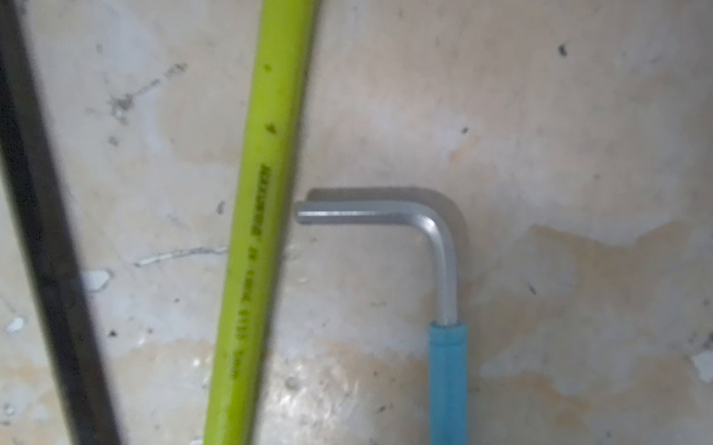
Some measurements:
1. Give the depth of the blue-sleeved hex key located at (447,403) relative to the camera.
0.076 meters from the camera.
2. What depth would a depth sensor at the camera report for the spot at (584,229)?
0.073 meters.
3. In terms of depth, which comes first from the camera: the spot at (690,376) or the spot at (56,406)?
the spot at (690,376)
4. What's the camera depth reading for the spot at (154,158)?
0.084 meters.
